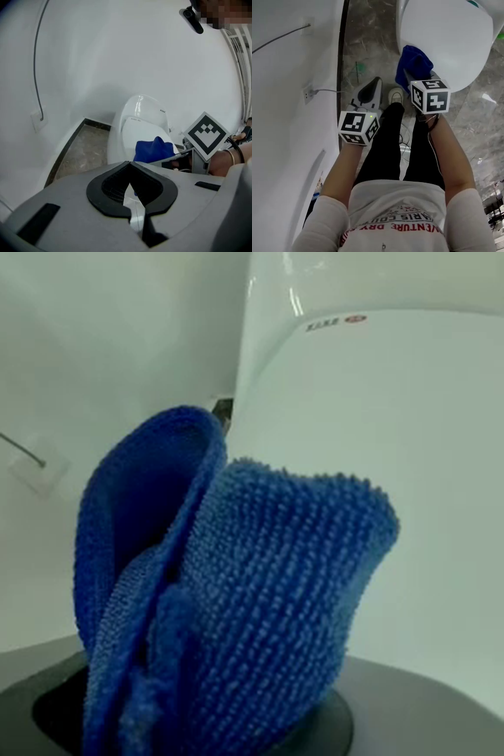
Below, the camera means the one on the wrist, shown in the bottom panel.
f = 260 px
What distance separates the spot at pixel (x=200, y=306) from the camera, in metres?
about 0.62 m

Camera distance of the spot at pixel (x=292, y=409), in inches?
about 9 in

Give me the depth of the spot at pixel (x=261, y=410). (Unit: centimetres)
about 23 cm

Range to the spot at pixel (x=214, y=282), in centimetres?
about 55 cm

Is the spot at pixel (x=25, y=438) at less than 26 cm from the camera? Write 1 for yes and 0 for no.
0

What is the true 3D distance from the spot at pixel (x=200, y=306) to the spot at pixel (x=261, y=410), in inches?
about 24 in

